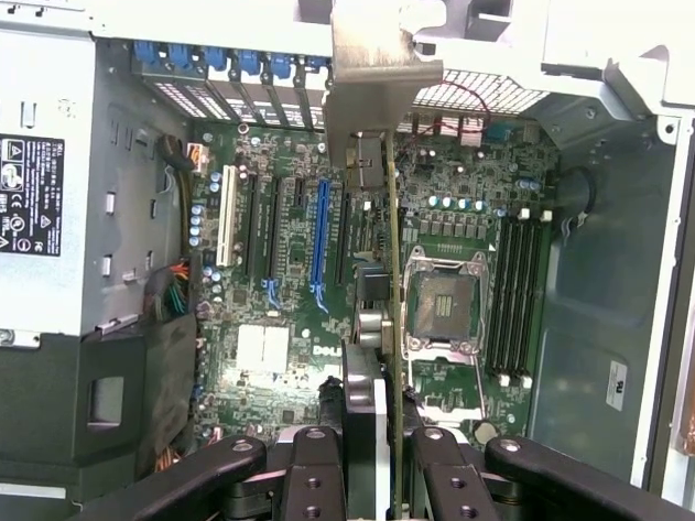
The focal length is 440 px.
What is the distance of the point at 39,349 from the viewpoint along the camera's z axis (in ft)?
0.782

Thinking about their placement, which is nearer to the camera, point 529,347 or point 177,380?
point 177,380

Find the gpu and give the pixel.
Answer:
[381,315]

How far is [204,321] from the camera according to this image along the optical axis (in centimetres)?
38.5

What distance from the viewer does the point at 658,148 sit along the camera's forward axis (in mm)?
254

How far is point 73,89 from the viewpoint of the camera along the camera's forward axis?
23.4cm

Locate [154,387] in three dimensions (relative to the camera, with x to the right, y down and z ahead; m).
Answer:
(-0.130, 0.086, 0.290)

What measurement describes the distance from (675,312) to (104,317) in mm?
336

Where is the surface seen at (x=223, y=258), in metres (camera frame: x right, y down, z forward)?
(-0.106, -0.002, 0.370)

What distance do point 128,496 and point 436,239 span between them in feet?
1.101

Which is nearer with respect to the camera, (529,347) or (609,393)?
(609,393)

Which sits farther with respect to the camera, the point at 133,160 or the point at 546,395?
the point at 546,395

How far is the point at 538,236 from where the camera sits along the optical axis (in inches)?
15.16

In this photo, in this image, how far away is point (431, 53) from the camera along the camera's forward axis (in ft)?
0.764

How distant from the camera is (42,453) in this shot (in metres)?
0.240

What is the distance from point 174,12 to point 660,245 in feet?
0.972

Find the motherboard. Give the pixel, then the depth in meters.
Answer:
(280, 350), 0.383 meters

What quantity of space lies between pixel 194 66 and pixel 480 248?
0.269 metres

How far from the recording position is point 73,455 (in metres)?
0.241
